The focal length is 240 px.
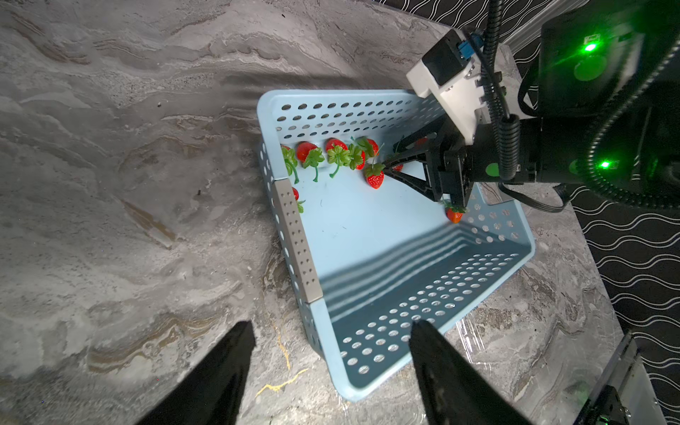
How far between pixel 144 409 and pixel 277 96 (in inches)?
9.18

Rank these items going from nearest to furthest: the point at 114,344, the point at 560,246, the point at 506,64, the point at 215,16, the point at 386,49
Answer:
the point at 114,344
the point at 215,16
the point at 386,49
the point at 560,246
the point at 506,64

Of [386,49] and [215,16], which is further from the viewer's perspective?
[386,49]

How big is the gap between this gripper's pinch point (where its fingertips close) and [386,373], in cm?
11.4

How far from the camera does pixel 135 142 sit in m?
0.203

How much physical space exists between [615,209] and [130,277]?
0.895 metres

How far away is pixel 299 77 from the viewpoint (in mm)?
297

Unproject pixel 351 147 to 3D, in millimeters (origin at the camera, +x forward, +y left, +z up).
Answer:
(296, -20, 63)

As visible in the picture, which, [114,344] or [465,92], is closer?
[114,344]

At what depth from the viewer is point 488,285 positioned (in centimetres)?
26.0

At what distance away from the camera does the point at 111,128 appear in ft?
0.647

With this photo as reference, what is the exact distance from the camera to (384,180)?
0.321 m

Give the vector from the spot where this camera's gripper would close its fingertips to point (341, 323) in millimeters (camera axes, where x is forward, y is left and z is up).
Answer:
(145, -7, -65)

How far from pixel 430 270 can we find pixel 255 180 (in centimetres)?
24.4

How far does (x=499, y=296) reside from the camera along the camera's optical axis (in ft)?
1.225

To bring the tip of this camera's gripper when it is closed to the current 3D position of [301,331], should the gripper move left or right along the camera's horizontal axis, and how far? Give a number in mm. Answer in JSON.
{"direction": "left", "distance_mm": 33}

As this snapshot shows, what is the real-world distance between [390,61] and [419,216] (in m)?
0.241

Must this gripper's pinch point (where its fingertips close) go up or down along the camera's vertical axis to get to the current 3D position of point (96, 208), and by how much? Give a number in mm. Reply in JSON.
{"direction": "up", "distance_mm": 45}

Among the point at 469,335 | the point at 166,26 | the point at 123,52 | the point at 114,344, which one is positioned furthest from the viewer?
the point at 469,335

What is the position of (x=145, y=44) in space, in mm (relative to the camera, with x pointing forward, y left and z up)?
(224, 179, 139)

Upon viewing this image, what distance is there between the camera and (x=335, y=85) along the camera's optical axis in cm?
32.1

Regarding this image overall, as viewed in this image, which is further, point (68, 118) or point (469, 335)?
point (469, 335)

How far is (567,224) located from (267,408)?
2.300 ft

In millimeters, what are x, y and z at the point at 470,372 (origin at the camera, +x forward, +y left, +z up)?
(71, -40, -48)

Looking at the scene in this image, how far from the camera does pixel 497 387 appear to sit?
1.069 ft

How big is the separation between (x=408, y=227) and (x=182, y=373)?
274 mm

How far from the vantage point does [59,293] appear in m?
0.162
